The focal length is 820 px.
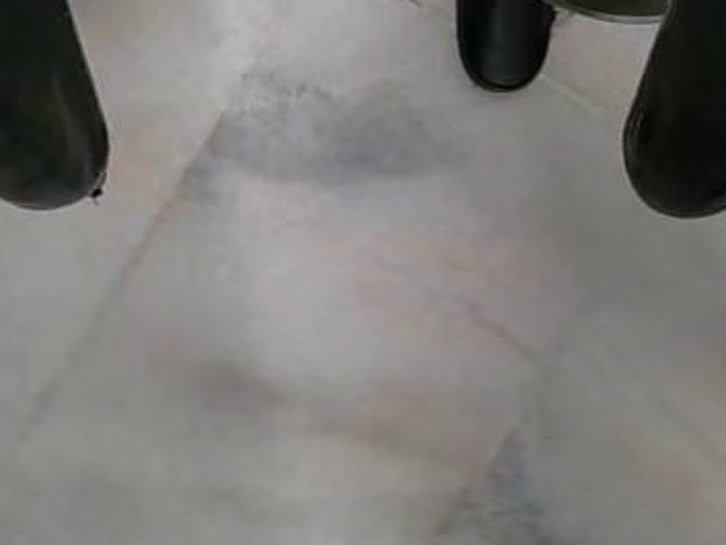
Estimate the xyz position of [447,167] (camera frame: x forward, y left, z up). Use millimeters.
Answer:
(611, -62, 79)

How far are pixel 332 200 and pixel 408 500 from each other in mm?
237

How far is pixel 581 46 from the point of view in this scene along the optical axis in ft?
1.979

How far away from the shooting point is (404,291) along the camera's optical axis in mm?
622

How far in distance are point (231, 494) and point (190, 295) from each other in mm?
158

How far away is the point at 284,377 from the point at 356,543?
0.140 m

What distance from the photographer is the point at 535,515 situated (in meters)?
0.630

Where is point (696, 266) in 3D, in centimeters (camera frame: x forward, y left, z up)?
(61.7, -25.0, 0.5)

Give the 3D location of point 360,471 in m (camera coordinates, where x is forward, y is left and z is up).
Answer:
(0.632, 0.002, -0.153)

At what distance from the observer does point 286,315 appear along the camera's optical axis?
2.069ft

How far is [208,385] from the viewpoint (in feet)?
2.087

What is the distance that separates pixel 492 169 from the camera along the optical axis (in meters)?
0.612

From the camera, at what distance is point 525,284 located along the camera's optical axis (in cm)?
61.7

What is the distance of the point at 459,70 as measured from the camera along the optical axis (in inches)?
24.28

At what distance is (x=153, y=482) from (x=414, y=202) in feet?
0.979

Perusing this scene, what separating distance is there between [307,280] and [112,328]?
0.521 feet

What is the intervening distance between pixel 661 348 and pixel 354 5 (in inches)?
13.68

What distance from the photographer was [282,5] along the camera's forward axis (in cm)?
61.1
